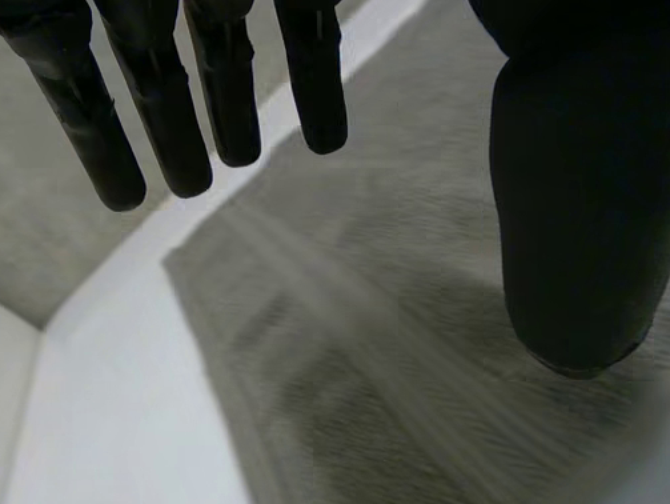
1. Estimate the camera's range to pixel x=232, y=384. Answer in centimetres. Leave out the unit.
28.9
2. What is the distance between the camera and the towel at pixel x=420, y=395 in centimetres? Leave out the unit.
20.0
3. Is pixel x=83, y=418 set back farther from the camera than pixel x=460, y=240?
yes
